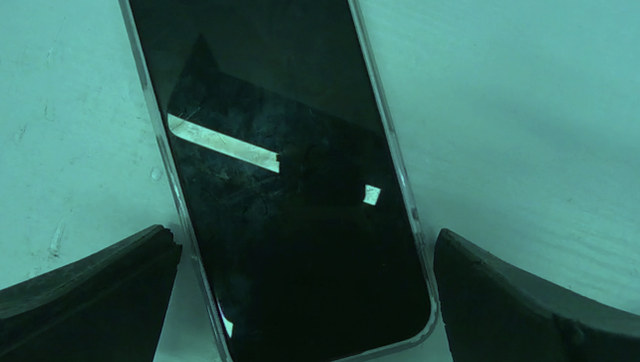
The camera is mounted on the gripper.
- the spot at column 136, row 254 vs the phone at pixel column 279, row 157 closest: spot at column 136, row 254
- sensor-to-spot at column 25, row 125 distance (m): 0.15
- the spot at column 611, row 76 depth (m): 0.15
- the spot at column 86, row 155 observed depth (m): 0.15
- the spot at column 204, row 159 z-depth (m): 0.15
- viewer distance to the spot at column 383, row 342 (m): 0.15
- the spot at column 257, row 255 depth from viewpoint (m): 0.15
